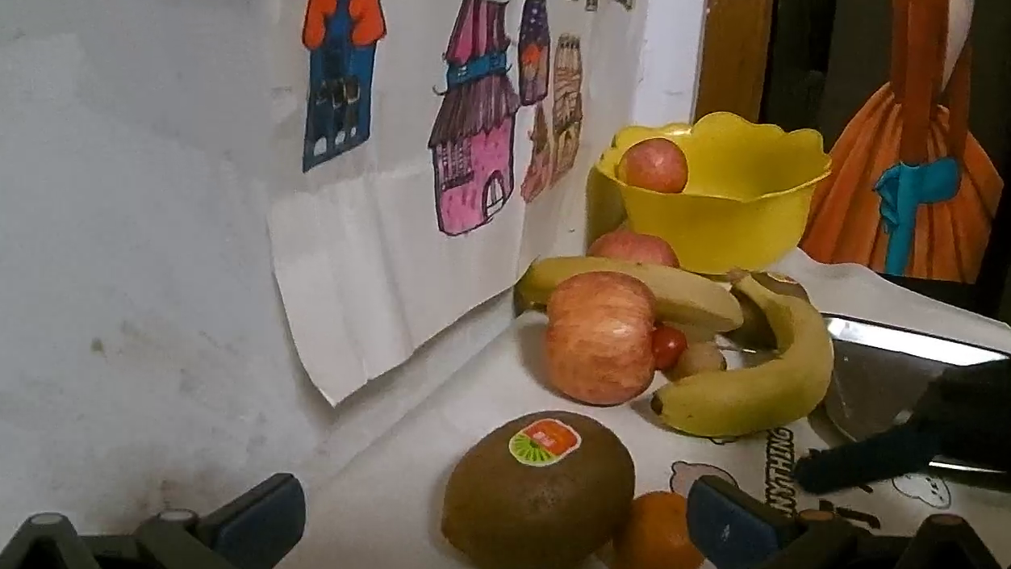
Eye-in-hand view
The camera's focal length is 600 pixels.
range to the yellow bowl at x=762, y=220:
17.4 in.
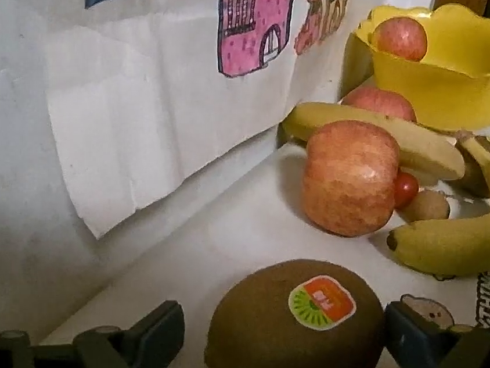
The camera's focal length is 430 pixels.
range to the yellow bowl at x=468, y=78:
14.7 in.
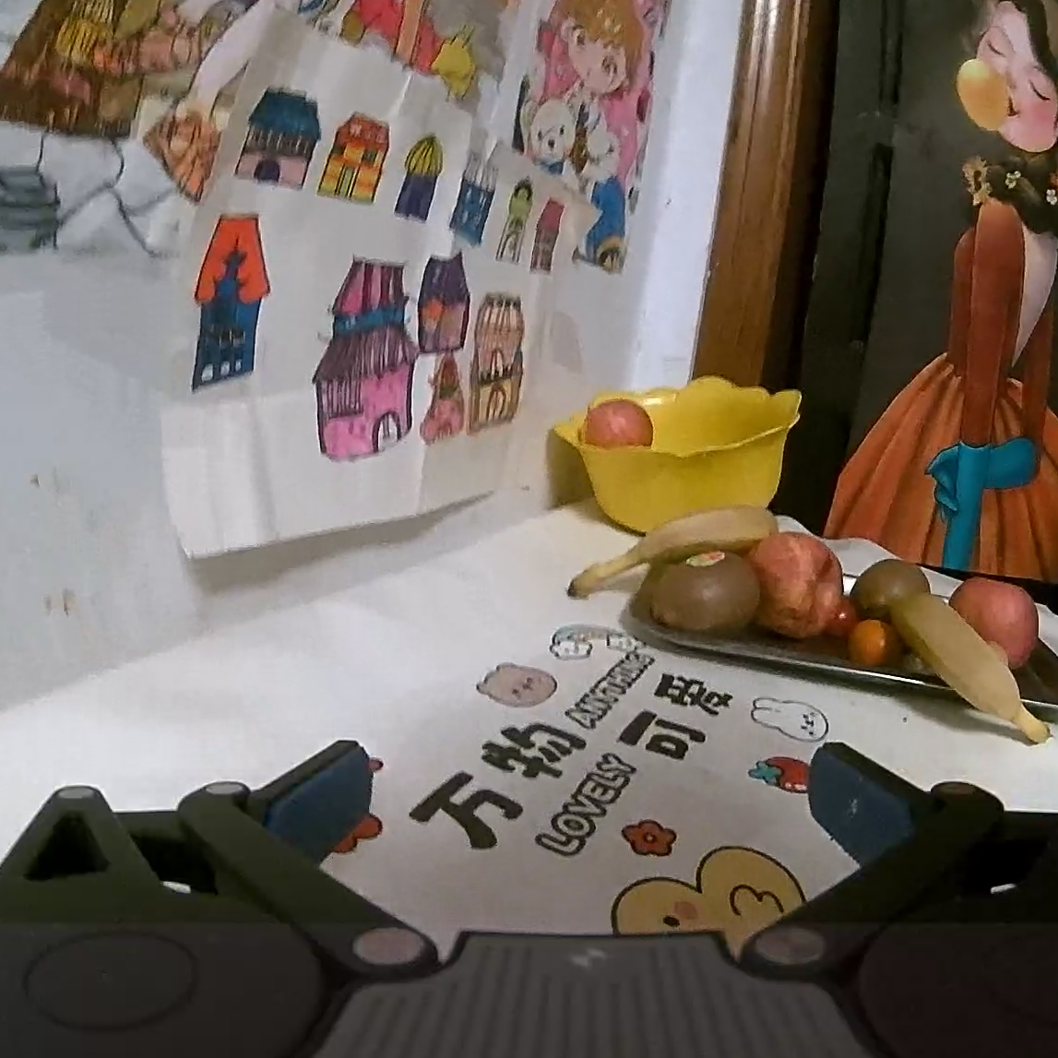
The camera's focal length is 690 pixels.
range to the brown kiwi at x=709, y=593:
14.6 in.
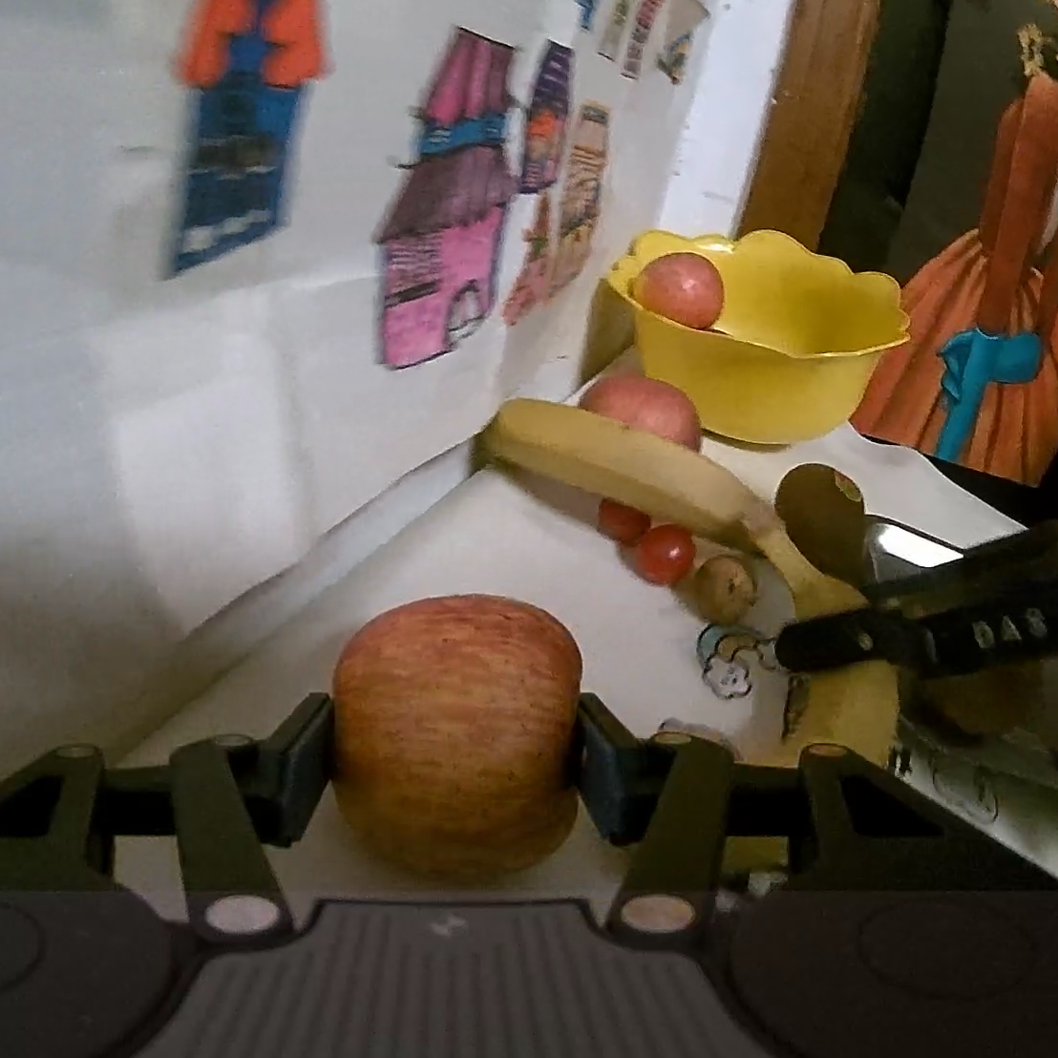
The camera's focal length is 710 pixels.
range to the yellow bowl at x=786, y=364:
14.8 in.
